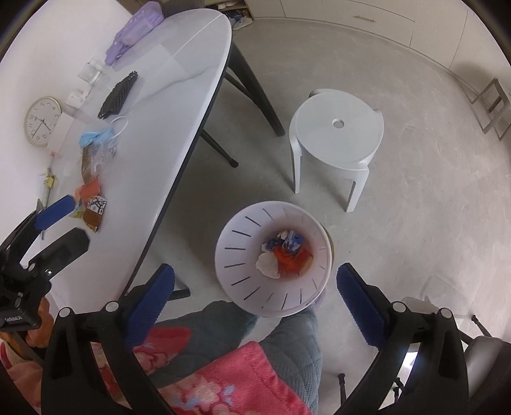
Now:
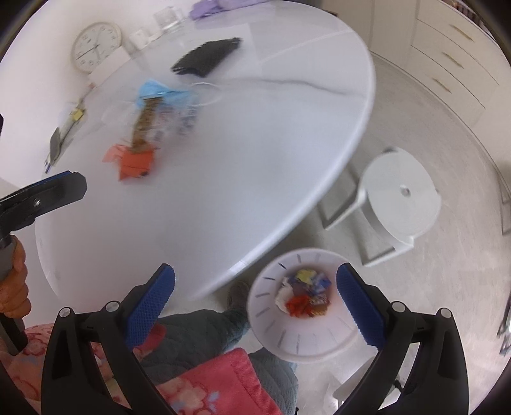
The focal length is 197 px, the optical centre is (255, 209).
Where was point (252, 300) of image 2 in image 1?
[219, 271]
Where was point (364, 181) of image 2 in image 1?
[292, 131]
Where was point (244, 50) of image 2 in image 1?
[143, 78]
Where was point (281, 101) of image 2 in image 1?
[160, 105]
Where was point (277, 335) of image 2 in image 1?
[262, 298]
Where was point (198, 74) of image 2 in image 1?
[114, 113]
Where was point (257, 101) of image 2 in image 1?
[147, 114]
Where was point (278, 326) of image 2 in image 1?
[265, 290]
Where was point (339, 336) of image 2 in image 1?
[318, 282]
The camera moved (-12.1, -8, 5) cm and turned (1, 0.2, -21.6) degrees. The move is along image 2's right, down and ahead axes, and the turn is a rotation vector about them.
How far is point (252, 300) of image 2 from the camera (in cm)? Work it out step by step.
In image 1: (219, 271)
Lens distortion: too large to triangulate
Depth ≈ 38.4 cm
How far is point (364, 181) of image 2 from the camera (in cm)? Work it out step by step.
In image 1: (292, 131)
Lens distortion: too large to triangulate
Depth ≈ 48.6 cm
